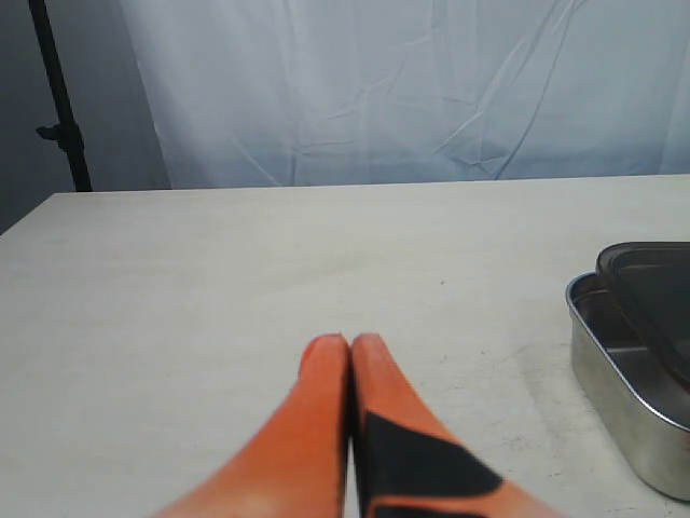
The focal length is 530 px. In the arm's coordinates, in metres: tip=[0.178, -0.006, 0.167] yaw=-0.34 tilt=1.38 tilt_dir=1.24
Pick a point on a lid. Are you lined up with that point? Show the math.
Lid: at (645, 275)
Where the gripper would land if lowered straight down: below the image
Error right in the image ≈ 0.210 m
Error up in the image ≈ 0.223 m
Image right, in the arm's axes = (cos(yaw), sin(yaw)) = (cos(-0.34), sin(-0.34)) = (0.943, -0.333)
Image up, in the arm's axes = (-sin(yaw), cos(yaw)) = (0.333, 0.943)
Move = error right × image right + error up × image up = 0.210 × (0.943, -0.333) + 0.223 × (0.333, 0.943) = (0.272, 0.140) m
New position = tip + move = (0.178, -0.006) + (0.272, 0.140) = (0.450, 0.134) m
Length of the move = √(0.272² + 0.140²) = 0.306 m
Lined up (within 0.02 m)? 0.306 ≥ 0.02, so no
